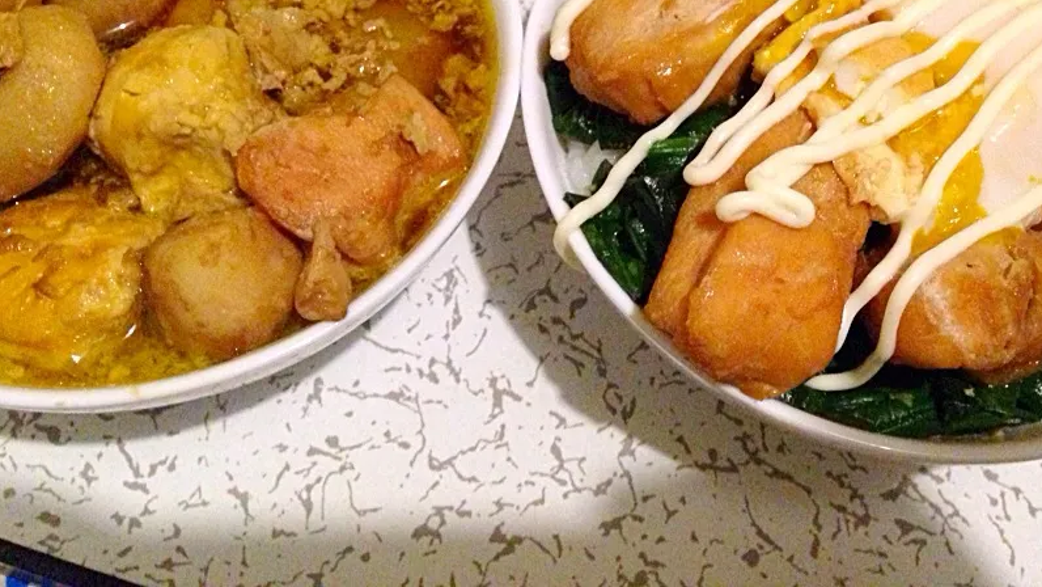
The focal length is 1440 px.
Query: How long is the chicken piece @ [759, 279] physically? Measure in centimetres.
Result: 4.9 centimetres
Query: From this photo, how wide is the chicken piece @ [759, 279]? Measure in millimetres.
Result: 34 millimetres
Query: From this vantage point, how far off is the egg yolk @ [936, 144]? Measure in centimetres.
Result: 27.2 centimetres
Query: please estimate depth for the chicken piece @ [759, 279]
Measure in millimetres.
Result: 259 millimetres
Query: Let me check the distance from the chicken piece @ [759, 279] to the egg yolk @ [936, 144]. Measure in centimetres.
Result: 4.4 centimetres
